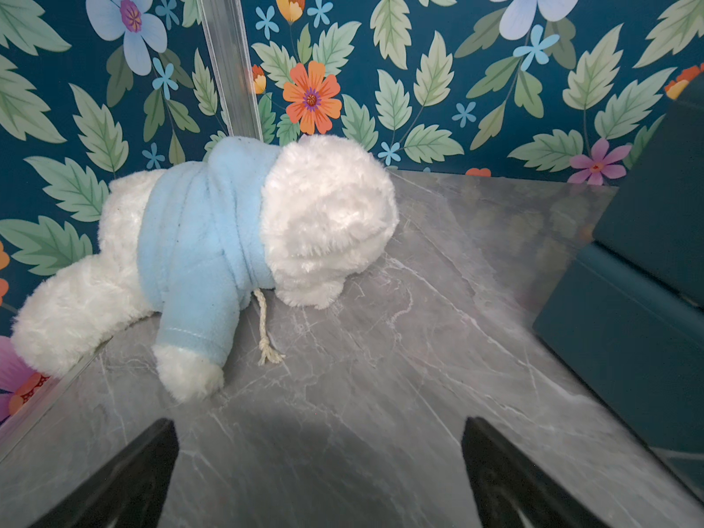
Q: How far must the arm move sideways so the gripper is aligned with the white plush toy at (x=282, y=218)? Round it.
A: left 1 in
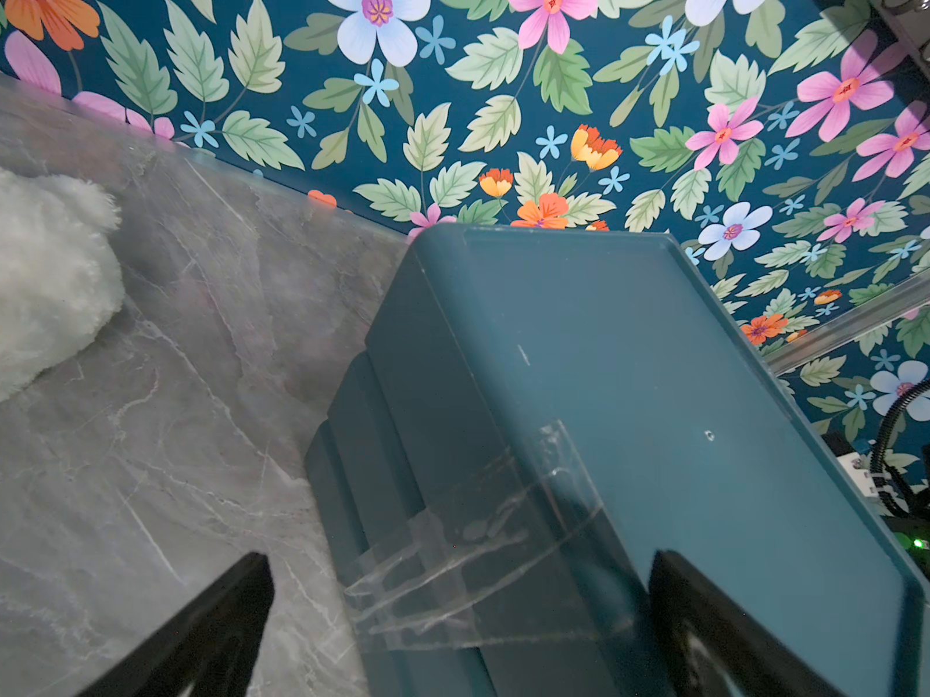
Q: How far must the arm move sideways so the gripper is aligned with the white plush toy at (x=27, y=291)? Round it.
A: left 8 in
